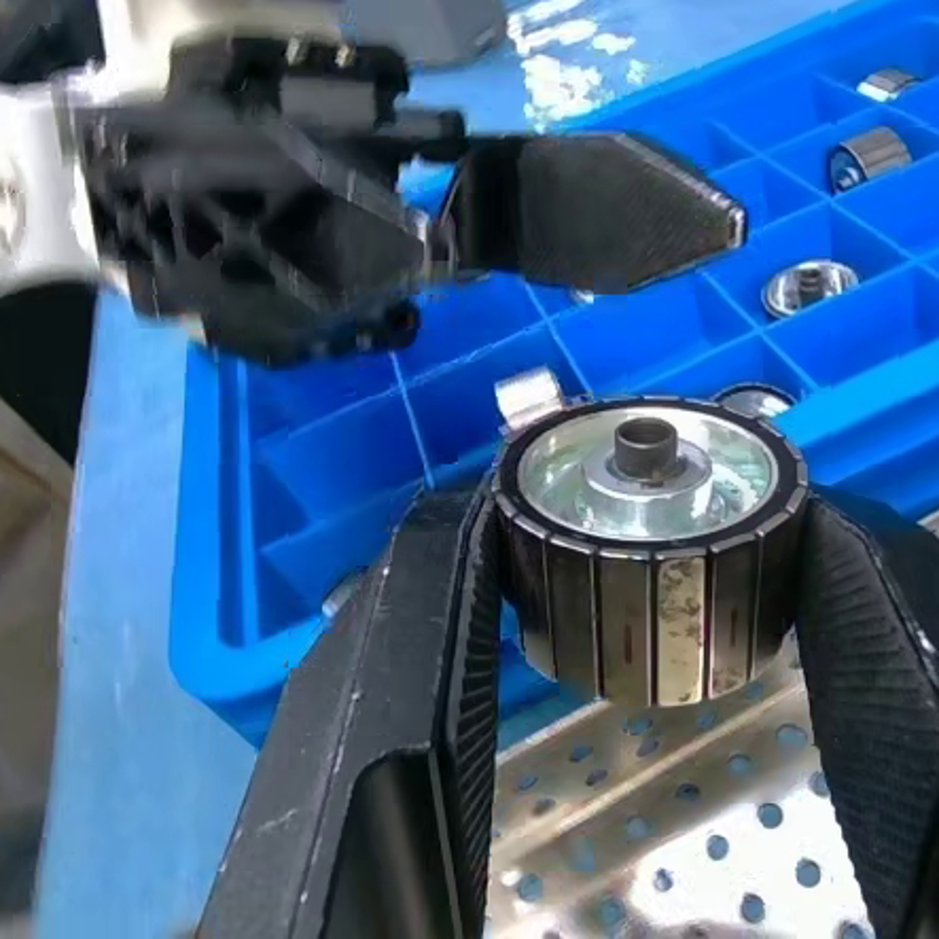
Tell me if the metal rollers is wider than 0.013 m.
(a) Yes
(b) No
a

